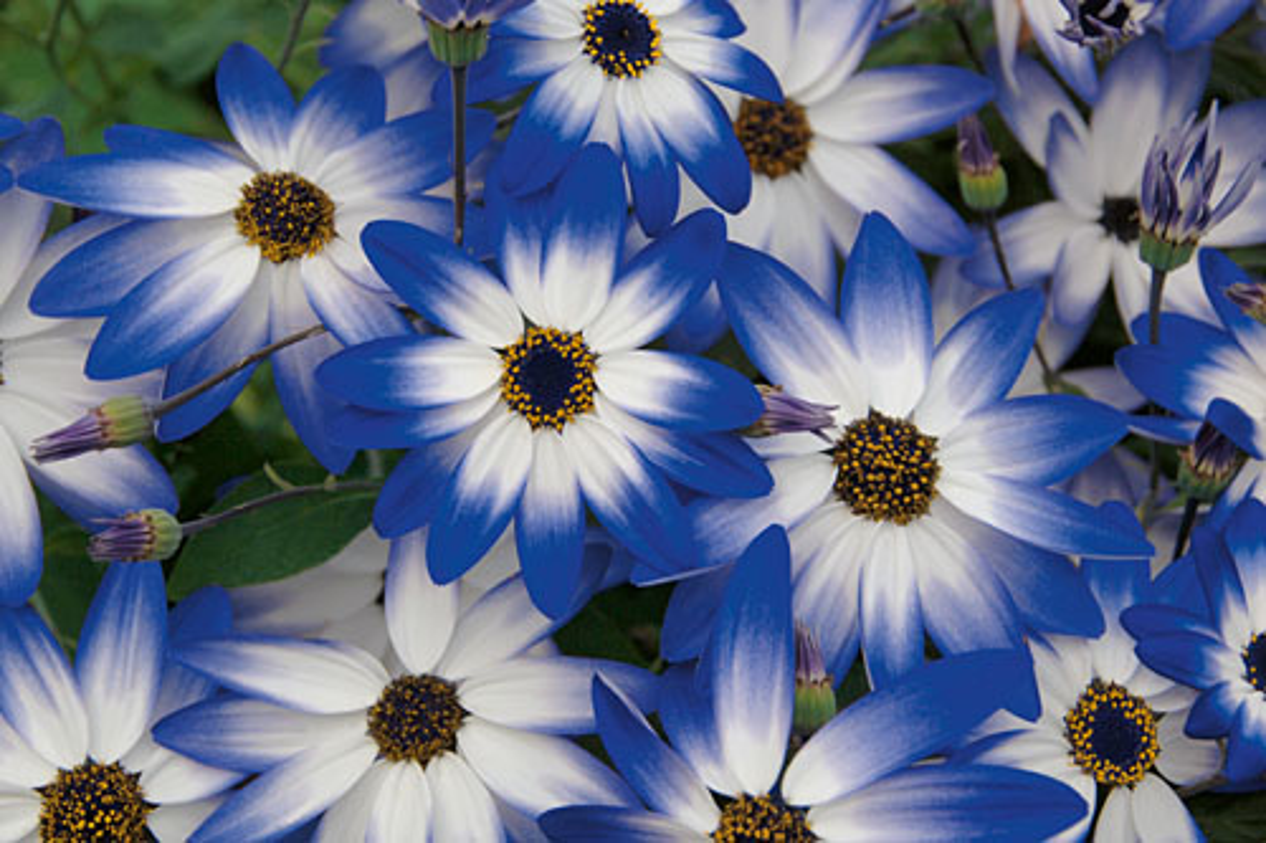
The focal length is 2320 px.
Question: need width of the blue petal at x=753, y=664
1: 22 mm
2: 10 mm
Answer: 2

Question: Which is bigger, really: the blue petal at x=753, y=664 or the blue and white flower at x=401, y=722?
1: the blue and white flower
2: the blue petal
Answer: 1

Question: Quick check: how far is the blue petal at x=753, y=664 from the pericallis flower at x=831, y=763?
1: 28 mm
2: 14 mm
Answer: 2

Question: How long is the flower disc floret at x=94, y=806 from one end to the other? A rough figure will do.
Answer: 13 mm

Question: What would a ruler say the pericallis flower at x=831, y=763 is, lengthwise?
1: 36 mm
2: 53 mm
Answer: 2

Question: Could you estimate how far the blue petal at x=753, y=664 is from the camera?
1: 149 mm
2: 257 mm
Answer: 2

